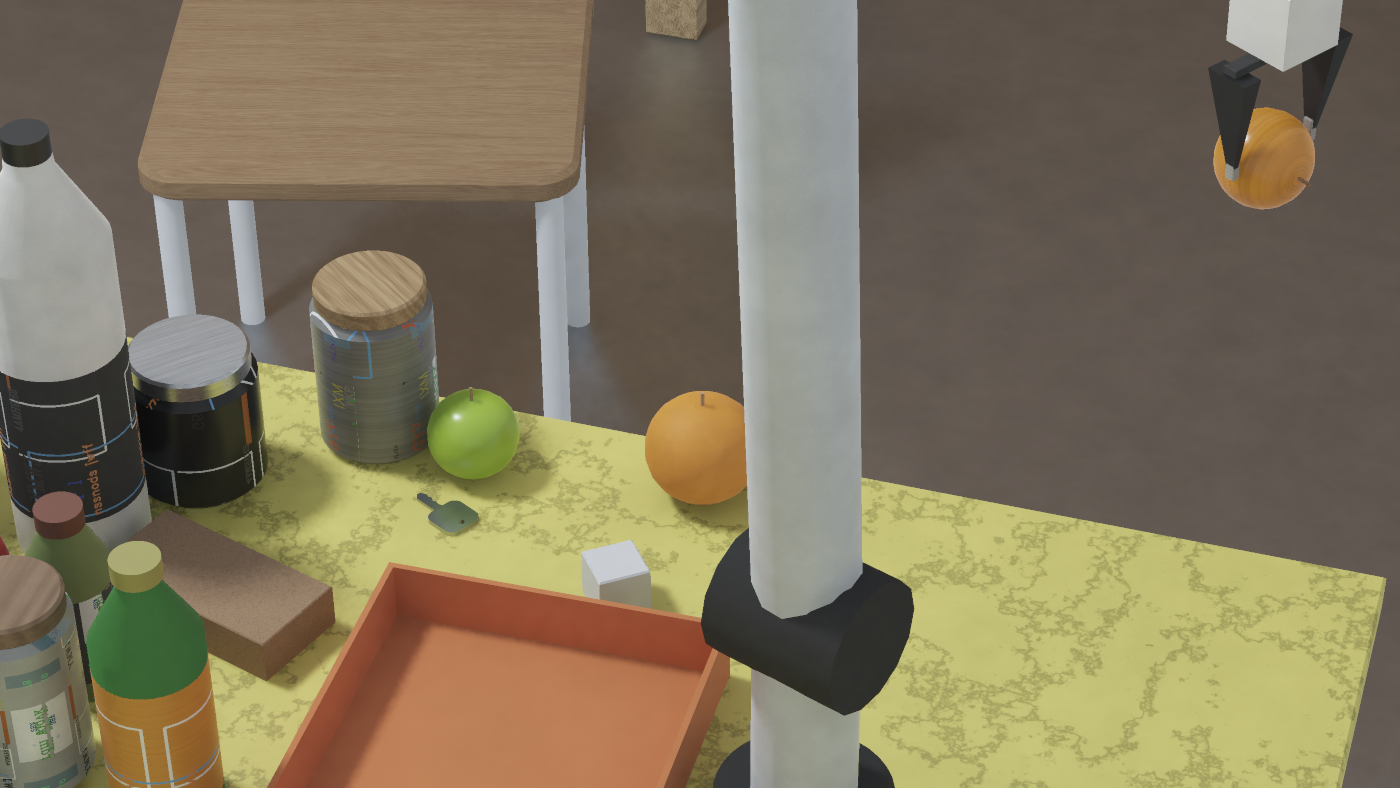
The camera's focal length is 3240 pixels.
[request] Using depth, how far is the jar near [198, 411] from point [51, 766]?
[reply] about 0.9 ft
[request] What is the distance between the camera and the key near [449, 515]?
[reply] about 7.0 ft
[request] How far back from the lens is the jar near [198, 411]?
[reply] about 6.9 ft
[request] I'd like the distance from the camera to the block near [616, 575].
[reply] about 6.7 ft
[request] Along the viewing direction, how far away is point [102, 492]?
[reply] about 6.8 ft
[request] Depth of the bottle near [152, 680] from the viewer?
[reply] about 6.0 ft
